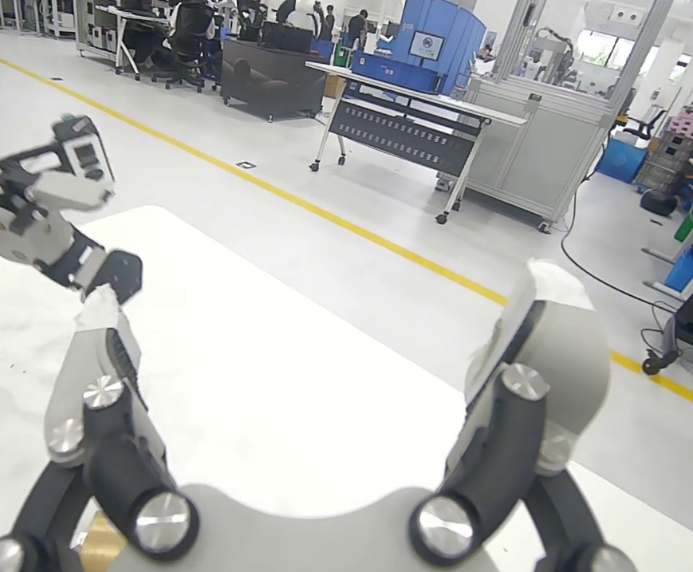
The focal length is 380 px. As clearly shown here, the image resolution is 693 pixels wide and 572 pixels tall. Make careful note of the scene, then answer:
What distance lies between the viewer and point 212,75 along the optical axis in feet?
15.511

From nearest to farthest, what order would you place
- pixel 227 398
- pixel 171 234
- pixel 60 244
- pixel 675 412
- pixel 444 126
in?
pixel 60 244 → pixel 227 398 → pixel 171 234 → pixel 675 412 → pixel 444 126

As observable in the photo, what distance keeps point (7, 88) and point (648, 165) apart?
6206 millimetres

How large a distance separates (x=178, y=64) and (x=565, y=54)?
4064 millimetres

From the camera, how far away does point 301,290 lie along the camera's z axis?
1683 millimetres

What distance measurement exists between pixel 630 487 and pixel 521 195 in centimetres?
210.5

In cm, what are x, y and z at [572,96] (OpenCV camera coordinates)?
(147.8, -123.4, 257.7)

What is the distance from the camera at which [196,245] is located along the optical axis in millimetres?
628

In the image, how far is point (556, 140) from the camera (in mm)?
2691

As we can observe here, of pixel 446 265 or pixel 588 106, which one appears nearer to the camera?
pixel 446 265

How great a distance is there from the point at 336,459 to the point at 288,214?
1.981m

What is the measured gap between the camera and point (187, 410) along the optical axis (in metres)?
0.391

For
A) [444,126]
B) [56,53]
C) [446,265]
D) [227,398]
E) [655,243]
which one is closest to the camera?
[227,398]

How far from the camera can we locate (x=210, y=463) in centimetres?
35.5

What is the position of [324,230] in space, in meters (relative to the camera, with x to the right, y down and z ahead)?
(-0.105, -0.317, 2.184)

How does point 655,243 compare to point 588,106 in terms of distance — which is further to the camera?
point 655,243

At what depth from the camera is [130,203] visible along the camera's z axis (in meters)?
1.955

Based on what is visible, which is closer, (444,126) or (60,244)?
(60,244)

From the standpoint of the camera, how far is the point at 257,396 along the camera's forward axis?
42.8cm

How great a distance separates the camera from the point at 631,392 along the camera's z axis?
1627mm

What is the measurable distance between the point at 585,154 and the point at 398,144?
120.2 cm

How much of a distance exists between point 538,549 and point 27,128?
353.1 cm

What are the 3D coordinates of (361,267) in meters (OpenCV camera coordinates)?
(0.092, -0.092, 1.945)
